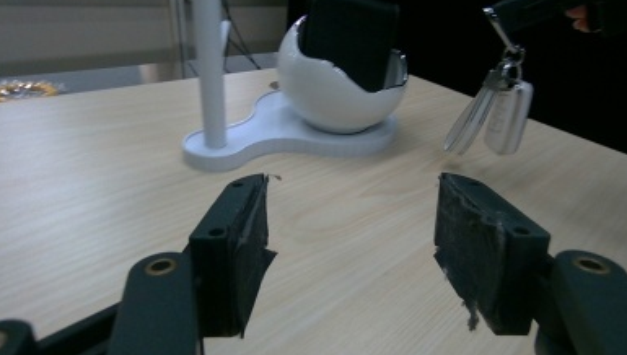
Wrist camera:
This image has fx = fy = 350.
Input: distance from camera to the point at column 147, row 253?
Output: approx. 22.7 centimetres
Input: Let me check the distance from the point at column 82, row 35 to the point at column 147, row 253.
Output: approx. 149.0 centimetres
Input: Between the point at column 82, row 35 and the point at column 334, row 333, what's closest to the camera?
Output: the point at column 334, row 333
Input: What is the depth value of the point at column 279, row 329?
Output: approx. 19.0 centimetres
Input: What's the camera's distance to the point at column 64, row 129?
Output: approx. 35.1 centimetres
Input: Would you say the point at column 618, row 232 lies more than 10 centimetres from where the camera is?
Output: yes
